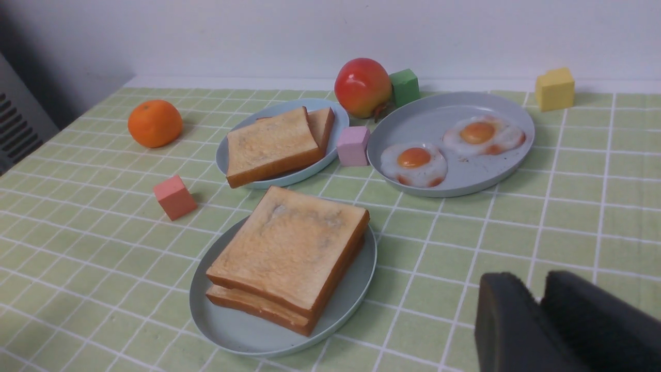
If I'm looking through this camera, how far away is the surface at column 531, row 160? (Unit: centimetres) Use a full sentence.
The surface at column 531, row 160 is at a depth of 49.8 cm.
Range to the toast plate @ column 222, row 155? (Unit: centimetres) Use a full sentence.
The z-distance from the camera to the toast plate @ column 222, row 155 is 63.8 cm.
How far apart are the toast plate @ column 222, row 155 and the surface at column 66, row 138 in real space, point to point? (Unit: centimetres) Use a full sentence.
The toast plate @ column 222, row 155 and the surface at column 66, row 138 are 39.0 cm apart.
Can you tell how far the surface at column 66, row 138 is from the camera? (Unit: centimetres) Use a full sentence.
The camera's distance to the surface at column 66, row 138 comes out to 84.2 cm.
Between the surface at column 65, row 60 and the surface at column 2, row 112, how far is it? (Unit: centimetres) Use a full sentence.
Between the surface at column 2, row 112 and the surface at column 65, row 60, the distance is 18.5 cm.
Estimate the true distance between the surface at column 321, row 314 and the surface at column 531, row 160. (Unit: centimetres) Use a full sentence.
A straight line from the surface at column 321, row 314 to the surface at column 531, row 160 would be 27.4 cm long.
